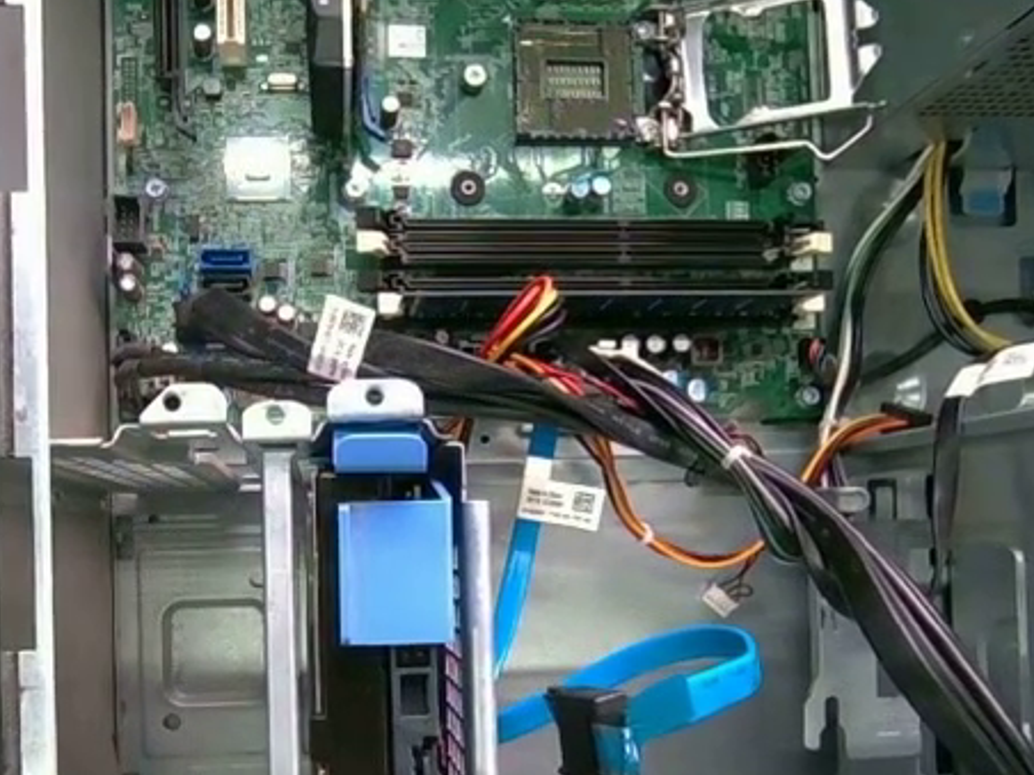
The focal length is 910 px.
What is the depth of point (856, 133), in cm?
30.3
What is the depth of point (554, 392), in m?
0.24
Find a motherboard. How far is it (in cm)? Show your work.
Pixel: (396, 138)
Edge pixels: (113, 193), (815, 193)
Apparent span = 815 - 113 = 702 px
Actual span ≈ 24.2 cm
Depth = focal length × actual span / apparent span = 910 × 24.2 / 702 = 31.4 cm
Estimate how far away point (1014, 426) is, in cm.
22.6
